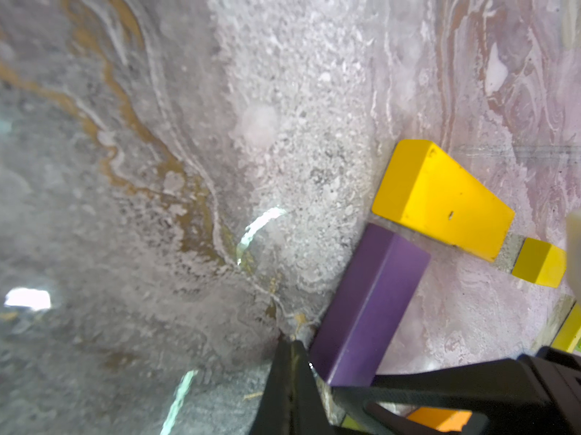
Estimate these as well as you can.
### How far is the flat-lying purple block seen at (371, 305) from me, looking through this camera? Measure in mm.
93 mm

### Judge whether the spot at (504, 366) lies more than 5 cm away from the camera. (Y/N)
Y

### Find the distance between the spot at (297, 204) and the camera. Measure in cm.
8 cm

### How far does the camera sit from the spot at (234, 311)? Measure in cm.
8 cm

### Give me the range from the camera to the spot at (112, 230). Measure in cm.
6 cm

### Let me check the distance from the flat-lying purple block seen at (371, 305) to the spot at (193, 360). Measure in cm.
7 cm

